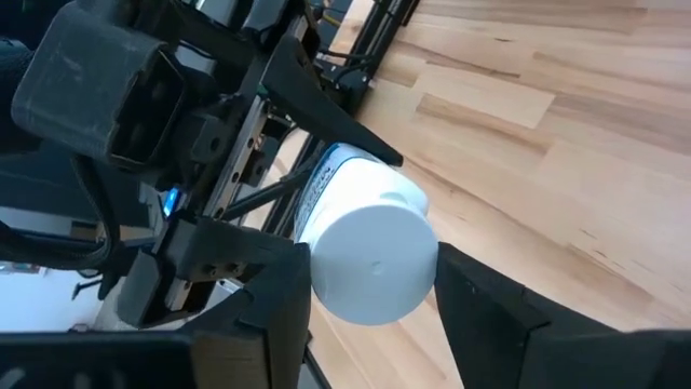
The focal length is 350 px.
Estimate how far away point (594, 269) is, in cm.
30.9
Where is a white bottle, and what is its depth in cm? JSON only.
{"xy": [363, 227], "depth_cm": 10.1}
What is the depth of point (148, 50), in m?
0.12
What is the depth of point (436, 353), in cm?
39.7
